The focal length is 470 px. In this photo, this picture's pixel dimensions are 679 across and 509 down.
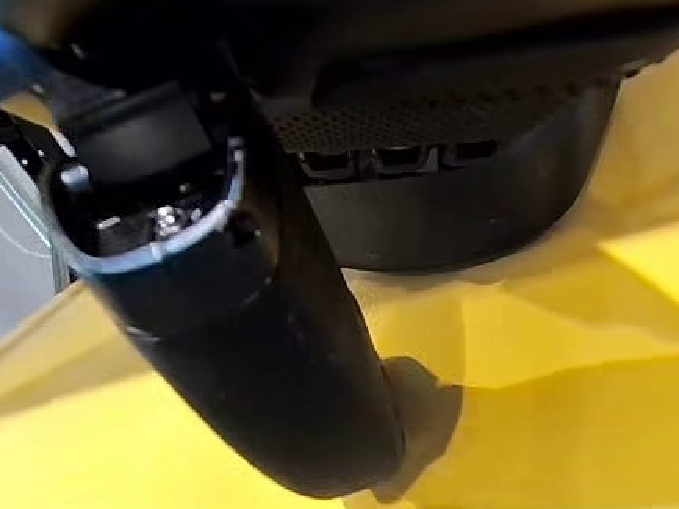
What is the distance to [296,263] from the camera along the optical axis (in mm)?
68

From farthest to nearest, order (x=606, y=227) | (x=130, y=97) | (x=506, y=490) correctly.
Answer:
(x=606, y=227)
(x=506, y=490)
(x=130, y=97)

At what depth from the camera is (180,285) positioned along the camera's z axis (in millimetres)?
61

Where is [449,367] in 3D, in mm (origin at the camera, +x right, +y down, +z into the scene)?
(29, 30, 121)

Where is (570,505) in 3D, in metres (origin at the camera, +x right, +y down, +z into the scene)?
(0.044, 0.048, 0.084)

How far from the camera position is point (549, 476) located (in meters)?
0.090

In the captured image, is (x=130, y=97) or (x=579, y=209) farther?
(x=579, y=209)

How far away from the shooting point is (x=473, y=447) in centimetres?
10.1

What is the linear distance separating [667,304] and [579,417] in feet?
0.132

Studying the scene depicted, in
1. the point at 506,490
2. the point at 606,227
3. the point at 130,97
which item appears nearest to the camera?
the point at 130,97

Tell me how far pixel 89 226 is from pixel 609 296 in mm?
120

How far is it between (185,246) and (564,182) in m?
0.138

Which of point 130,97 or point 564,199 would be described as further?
point 564,199

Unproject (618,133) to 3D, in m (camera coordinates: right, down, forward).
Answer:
(0.115, -0.049, 0.200)

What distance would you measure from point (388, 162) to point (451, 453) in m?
0.067

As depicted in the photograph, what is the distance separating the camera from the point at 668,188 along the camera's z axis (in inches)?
6.08

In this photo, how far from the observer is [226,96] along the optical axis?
0.062 meters

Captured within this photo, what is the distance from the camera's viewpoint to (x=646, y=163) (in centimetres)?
17.3

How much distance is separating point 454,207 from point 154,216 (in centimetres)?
10.1

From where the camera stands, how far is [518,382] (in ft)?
0.361

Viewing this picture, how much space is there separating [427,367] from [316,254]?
6.5cm

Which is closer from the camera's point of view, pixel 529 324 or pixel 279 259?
pixel 279 259

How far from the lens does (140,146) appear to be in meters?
0.063
